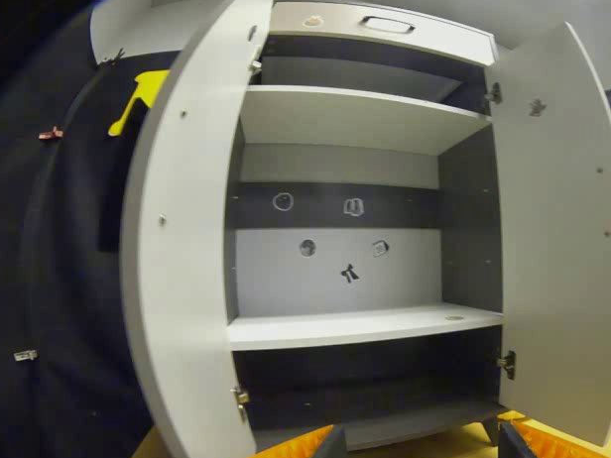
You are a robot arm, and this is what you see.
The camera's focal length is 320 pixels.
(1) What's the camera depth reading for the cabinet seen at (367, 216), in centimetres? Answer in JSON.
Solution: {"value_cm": 75.6}
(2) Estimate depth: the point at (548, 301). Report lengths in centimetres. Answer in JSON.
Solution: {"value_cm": 35.7}
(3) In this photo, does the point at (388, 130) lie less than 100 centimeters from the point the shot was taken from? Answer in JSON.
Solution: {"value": true}
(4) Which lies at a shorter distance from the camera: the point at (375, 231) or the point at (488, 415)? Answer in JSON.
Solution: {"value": "point at (488, 415)"}
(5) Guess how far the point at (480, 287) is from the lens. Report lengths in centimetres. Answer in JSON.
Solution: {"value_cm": 56.6}
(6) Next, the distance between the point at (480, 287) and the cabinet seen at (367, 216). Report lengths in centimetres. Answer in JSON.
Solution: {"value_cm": 32.8}
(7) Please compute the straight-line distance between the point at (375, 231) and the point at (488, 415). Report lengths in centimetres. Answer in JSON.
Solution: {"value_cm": 53.4}
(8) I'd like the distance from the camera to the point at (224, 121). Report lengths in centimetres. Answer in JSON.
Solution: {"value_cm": 39.0}
